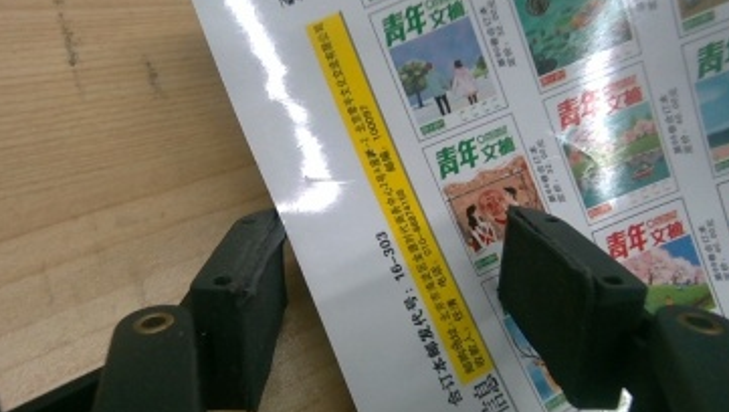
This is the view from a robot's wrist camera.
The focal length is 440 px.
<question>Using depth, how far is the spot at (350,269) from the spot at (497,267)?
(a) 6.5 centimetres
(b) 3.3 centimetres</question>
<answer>b</answer>
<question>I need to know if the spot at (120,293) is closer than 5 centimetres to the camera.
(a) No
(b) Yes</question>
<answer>a</answer>
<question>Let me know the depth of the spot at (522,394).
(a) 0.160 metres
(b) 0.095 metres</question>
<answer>b</answer>
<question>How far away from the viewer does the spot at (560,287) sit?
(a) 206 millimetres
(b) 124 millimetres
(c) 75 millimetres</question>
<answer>c</answer>
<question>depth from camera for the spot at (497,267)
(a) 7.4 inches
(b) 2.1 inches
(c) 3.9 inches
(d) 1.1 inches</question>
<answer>c</answer>
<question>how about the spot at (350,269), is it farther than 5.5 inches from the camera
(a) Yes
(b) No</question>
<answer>b</answer>
